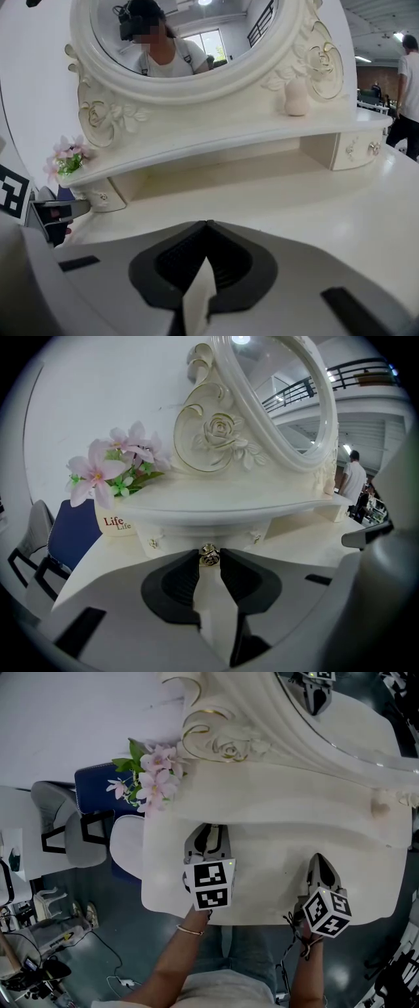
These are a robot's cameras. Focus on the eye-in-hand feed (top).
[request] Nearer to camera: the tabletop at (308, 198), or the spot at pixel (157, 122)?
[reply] tabletop at (308, 198)
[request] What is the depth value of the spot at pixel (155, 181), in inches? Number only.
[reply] 10.2
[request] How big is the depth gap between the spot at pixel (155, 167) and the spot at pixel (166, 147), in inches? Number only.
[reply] 4.5
